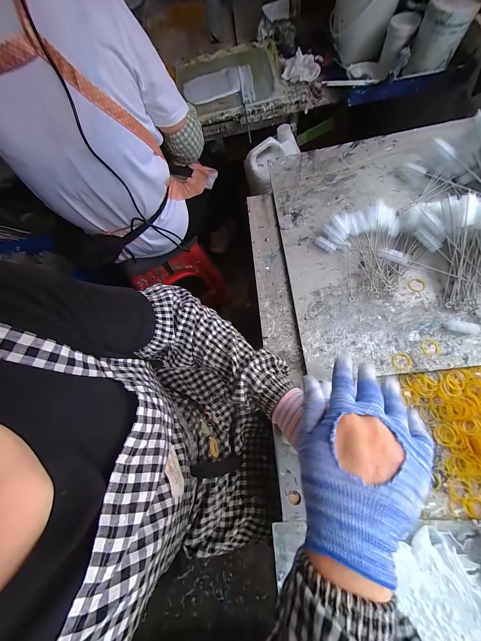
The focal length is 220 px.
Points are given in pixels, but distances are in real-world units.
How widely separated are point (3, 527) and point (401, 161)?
2.715ft

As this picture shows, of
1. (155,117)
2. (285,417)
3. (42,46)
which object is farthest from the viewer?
(155,117)

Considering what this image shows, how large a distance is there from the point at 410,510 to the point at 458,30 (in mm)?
941

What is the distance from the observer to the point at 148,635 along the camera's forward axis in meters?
0.792

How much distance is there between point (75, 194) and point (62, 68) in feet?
0.671

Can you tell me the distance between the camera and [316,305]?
45.9cm

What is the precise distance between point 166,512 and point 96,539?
8.7 cm

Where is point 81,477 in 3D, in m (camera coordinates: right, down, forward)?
(-0.137, 0.136, 0.193)

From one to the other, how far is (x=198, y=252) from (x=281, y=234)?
436 mm

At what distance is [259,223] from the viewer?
1.802ft

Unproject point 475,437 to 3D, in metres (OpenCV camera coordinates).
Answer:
(0.369, 0.184, 0.349)

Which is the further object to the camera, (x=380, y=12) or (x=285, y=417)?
(x=380, y=12)

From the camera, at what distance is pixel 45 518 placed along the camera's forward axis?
0.557 ft

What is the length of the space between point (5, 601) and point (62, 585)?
30 millimetres

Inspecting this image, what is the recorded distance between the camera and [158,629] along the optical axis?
80.4cm

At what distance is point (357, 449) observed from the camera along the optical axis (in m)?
0.184

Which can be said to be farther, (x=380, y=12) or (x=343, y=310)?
(x=380, y=12)

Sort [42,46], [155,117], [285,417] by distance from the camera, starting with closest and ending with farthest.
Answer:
1. [285,417]
2. [42,46]
3. [155,117]

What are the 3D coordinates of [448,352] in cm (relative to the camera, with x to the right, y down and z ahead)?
(36.6, 5.6, 39.1)

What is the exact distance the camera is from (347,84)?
58.4cm

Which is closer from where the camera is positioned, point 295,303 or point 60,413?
point 60,413

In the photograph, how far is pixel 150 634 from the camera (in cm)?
79.5

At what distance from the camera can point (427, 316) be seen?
416 mm
